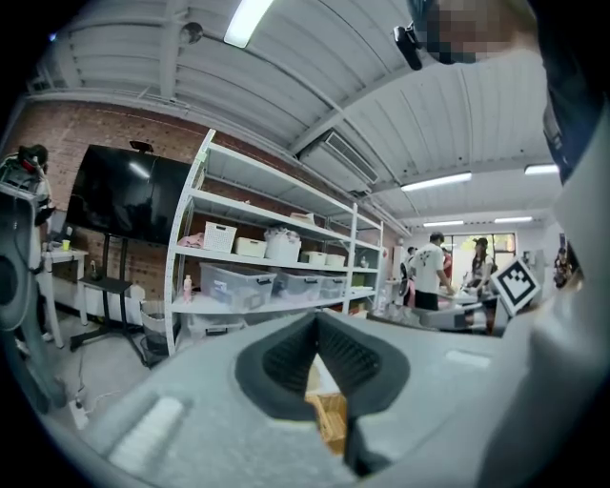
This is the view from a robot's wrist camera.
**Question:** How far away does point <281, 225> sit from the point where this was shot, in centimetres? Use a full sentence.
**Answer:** Point <281, 225> appears at a camera distance of 165.0cm.

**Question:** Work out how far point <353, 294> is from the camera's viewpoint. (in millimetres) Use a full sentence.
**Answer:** The depth of point <353, 294> is 2072mm.

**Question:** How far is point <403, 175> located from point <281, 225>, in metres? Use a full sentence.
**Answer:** Measured in 3D, the distance from point <403, 175> to point <281, 225> is 2.527m.

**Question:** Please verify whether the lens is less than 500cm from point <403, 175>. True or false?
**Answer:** true

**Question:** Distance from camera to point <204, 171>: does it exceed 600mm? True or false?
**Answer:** true

